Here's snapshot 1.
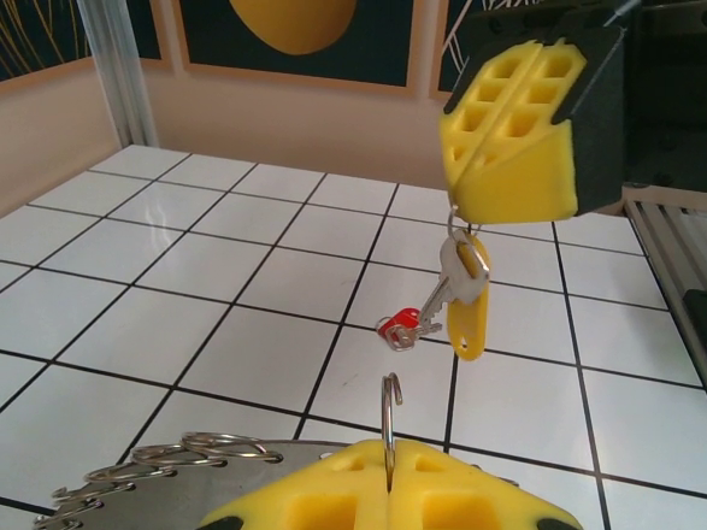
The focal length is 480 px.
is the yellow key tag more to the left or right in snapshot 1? right
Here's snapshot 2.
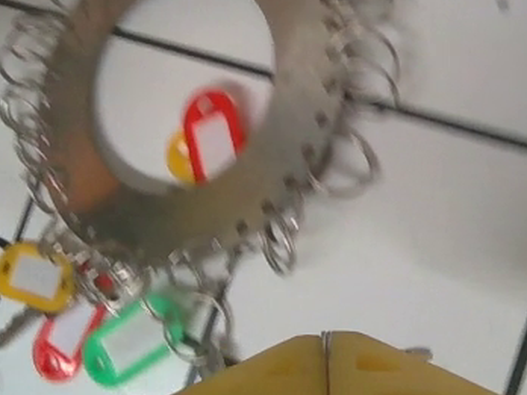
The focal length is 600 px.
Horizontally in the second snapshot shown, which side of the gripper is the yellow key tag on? left
